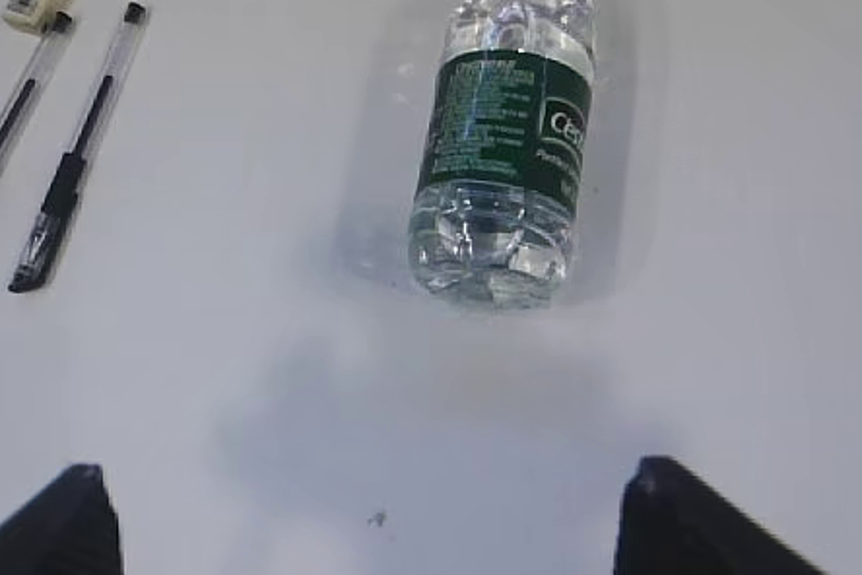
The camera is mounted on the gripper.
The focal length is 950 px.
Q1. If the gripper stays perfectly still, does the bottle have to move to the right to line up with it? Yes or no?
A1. no

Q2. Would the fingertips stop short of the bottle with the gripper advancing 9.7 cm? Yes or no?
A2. yes

